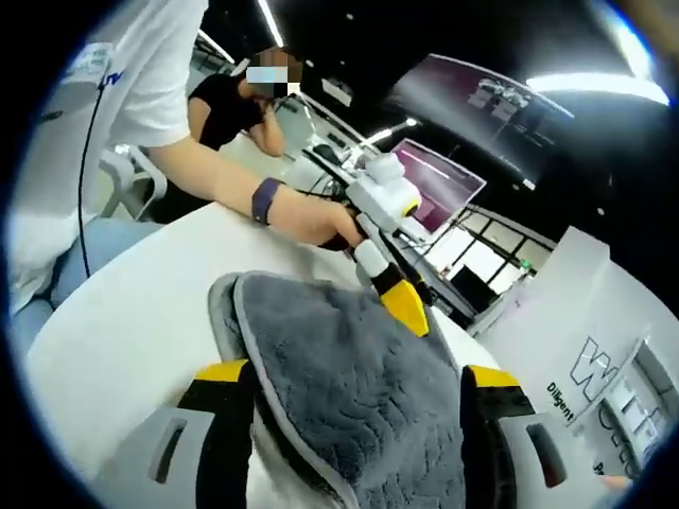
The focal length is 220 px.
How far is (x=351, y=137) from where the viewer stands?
4969 millimetres

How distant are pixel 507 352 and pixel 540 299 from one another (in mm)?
748

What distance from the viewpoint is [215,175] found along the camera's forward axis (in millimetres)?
238

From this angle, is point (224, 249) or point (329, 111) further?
point (329, 111)

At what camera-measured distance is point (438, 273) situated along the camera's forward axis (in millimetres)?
2435

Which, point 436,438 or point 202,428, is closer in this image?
point 202,428

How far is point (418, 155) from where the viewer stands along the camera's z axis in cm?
66.6

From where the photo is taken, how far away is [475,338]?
2.404 m

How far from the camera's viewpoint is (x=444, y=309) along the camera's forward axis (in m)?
2.440

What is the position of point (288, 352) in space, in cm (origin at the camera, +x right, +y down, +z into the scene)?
(-4.5, 6.0, 14.3)

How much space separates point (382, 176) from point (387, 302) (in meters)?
0.139

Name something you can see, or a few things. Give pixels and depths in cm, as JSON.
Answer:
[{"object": "dark wristband", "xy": [265, 198], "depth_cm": 25.4}]

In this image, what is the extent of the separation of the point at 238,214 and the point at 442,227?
0.483m

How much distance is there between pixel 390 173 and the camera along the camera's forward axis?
0.235m

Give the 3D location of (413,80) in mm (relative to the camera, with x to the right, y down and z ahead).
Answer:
(226, -702, 611)

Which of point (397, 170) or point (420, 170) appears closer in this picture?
point (397, 170)

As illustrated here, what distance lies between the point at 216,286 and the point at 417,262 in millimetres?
2477

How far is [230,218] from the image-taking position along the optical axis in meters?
0.245
